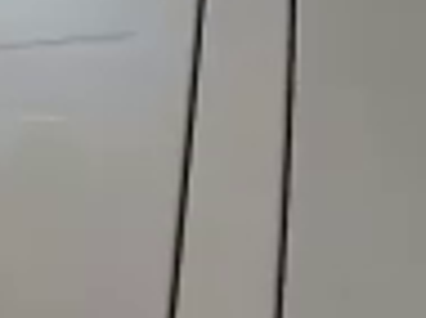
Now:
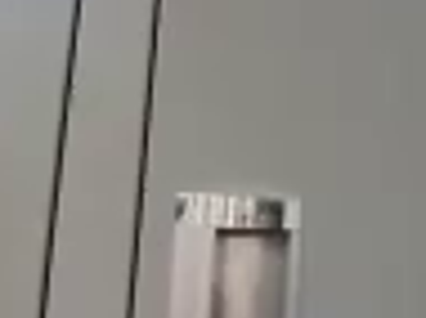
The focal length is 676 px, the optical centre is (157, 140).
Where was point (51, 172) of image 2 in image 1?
[170, 296]
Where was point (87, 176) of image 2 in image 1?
[213, 302]
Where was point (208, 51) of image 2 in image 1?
[355, 150]
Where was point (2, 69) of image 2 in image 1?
[108, 171]
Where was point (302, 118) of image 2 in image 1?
out of view
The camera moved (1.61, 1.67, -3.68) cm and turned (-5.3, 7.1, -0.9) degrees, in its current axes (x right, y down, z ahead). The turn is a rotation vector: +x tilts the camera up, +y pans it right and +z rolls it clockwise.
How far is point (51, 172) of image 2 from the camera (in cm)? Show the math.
Same point in image 1: (170, 296)
Lens distortion: small
Corrected for the turn = (170, 296) rotated by (5.3, -7.1, 0.9) degrees = (84, 231)
Parallax in y = 231 - 172 = 59 px
Pixels from centre = 231 - 140 = 91 px
Depth = (focal length · move down - pixels from centre · move ahead) / parallax = (676 · 1.67 - 91 · (-3.68)) / 59 = (1128.92 - (-334.88)) / 59 = 1463.8 / 59 = 24.8 cm
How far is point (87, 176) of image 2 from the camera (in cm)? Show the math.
Same point in image 1: (213, 302)
Lens distortion: small
Corrected for the turn = (213, 302) rotated by (5.3, -7.1, 0.9) degrees = (127, 237)
Parallax in y = 237 - 176 = 61 px
Pixels from centre = 237 - 140 = 97 px
Depth = (focal length · move down - pixels from centre · move ahead) / parallax = (676 · 1.67 - 97 · (-3.68)) / 61 = (1128.92 - (-356.96)) / 61 = 1485.88 / 61 = 24.4 cm
